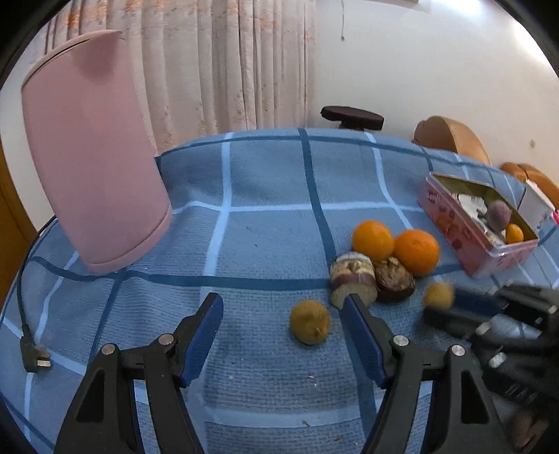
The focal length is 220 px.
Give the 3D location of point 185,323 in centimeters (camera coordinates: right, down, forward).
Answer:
(-4.2, 3.7, 8.4)

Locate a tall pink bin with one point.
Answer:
(94, 150)

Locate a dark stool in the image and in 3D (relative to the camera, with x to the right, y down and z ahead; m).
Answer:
(351, 117), at (0.626, -1.097, 1.619)

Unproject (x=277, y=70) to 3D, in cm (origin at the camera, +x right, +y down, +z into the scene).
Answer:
(-3.3, -135.9, 131.6)

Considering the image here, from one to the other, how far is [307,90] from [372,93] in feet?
2.458

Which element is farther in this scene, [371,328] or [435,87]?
[435,87]

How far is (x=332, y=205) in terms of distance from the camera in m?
0.244

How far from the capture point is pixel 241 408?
0.314 feet

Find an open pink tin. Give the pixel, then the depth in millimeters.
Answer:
[465, 241], 173 millimeters

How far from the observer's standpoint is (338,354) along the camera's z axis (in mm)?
124

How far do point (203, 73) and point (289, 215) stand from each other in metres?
1.073

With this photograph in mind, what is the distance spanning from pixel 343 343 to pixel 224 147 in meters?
0.254

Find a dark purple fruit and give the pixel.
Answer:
(395, 279)

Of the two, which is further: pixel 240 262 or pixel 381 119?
pixel 381 119

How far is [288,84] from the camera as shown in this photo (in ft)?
5.153

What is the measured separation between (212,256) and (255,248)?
0.130 feet

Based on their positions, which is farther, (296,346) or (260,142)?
(260,142)

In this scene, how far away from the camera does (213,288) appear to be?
15.9 centimetres

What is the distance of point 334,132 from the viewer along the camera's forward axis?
0.908 ft

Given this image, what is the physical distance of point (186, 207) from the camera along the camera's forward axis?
0.768ft

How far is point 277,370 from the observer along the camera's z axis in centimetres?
11.6
